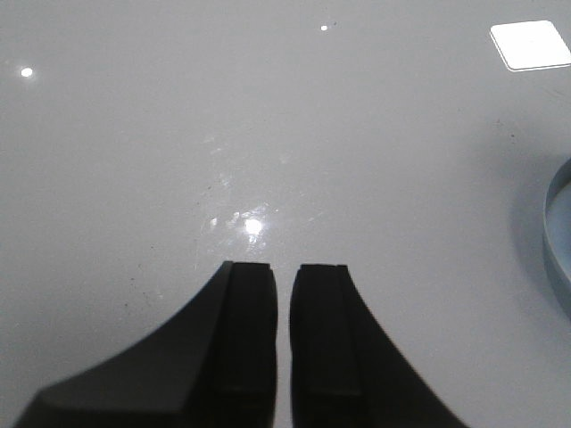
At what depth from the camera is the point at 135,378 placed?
0.065 m

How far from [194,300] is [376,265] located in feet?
0.852

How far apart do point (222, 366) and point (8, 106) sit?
18.87 inches

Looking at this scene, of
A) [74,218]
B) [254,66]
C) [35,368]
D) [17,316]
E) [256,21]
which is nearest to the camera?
[35,368]

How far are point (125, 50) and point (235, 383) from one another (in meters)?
0.491

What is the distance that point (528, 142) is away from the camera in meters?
0.391

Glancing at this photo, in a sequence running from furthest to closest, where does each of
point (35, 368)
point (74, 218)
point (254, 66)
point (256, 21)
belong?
point (256, 21)
point (254, 66)
point (74, 218)
point (35, 368)

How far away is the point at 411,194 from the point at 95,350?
271 mm

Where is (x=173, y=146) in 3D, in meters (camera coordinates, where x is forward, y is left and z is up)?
(0.412, 0.106, 0.045)

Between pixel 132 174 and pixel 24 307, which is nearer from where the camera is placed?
pixel 24 307

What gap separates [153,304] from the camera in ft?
1.080

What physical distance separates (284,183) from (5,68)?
34.9 centimetres

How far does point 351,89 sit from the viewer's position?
44.0cm

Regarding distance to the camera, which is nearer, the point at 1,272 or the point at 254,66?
the point at 1,272

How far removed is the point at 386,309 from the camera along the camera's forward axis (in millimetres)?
318

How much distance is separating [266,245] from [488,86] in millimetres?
271

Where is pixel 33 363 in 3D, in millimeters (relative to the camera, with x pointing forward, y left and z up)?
(311, 178, -119)

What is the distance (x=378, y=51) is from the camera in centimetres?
46.7

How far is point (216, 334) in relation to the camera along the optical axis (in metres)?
0.082

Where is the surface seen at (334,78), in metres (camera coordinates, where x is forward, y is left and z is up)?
(0.449, -0.049, 0.119)

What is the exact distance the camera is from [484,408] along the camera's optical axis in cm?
28.1

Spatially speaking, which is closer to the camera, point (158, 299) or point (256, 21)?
point (158, 299)

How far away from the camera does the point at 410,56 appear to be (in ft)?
1.509
